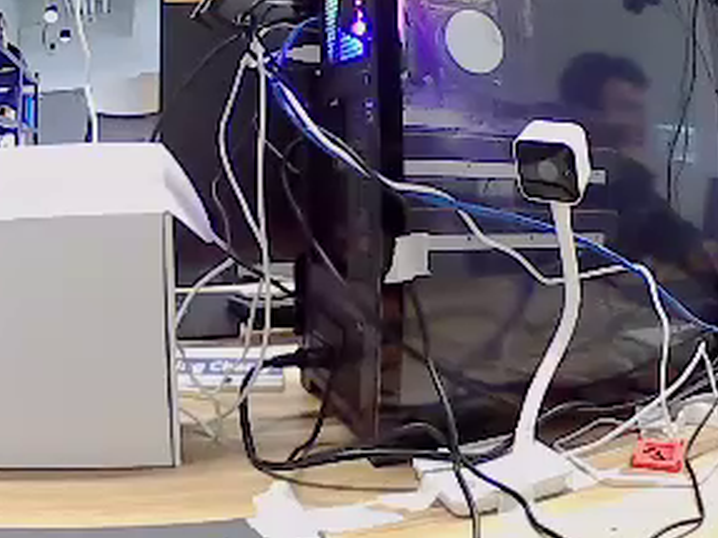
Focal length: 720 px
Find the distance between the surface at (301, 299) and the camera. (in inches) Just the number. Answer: 27
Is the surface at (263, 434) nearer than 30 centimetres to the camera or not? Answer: No.
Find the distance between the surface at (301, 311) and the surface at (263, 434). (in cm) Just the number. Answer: 14
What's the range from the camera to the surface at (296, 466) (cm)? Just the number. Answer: 52
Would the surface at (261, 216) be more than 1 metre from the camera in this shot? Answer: No.
